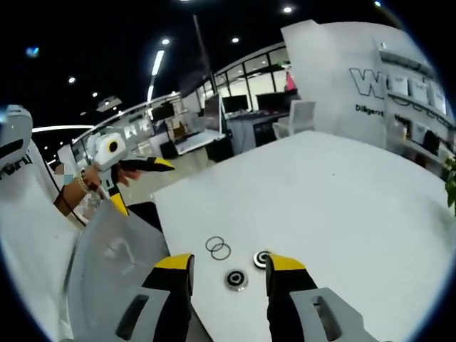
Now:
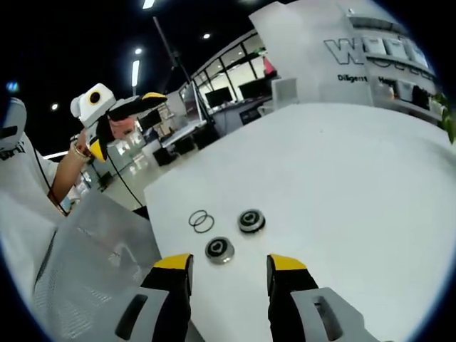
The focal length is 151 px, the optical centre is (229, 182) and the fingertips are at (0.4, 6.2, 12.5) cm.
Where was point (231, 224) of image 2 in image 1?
[247, 258]
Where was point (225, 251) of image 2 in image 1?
[242, 282]
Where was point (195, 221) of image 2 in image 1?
[213, 247]
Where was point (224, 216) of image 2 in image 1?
[240, 247]
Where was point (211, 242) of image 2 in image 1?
[230, 273]
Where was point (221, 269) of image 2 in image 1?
[235, 296]
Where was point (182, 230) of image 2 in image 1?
[198, 252]
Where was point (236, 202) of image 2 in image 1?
[251, 233]
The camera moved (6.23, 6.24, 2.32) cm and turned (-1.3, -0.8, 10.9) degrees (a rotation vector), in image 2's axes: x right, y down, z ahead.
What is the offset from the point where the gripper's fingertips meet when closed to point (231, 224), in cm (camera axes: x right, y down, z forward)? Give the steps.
Same point in image 1: (247, 258)
Lens distortion: too large to triangulate
Depth by eye ≈ 25.8 cm
Right of the camera ≈ 0.4 cm
Down from the camera ≈ 7.4 cm
Offset = (right, down, depth) - fingertips = (0.4, 7.4, 25.8) - (0.4, 6.2, 12.5) = (0.0, 1.2, 13.3) cm
Between the fingers? no
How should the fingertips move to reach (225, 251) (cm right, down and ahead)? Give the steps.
Same point in image 1: (242, 282)
Lens distortion: too large to triangulate
Depth by eye ≈ 19.3 cm
Right of the camera ≈ -0.6 cm
Down from the camera ≈ 9.5 cm
Offset = (right, down, depth) - fingertips = (-0.6, 9.5, 19.3) - (0.4, 6.2, 12.5) = (-1.0, 3.3, 6.8) cm
Between the fingers? no
